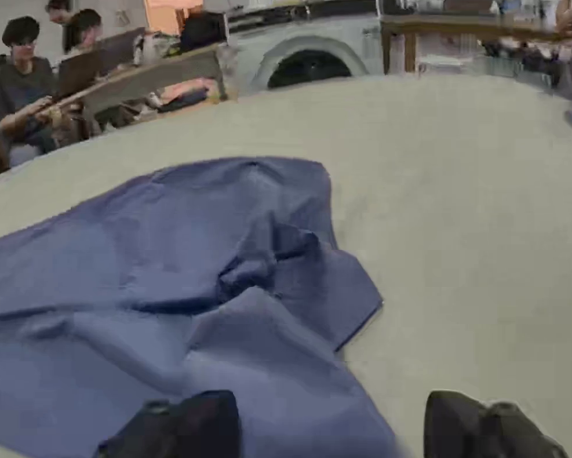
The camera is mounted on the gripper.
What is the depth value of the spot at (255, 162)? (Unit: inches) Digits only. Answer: 13
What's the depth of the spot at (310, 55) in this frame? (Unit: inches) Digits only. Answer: 47
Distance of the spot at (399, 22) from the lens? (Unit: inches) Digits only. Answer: 40
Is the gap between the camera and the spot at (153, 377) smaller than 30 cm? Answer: Yes
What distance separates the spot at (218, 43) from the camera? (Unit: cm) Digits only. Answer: 117
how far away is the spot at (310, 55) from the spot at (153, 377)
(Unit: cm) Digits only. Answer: 128
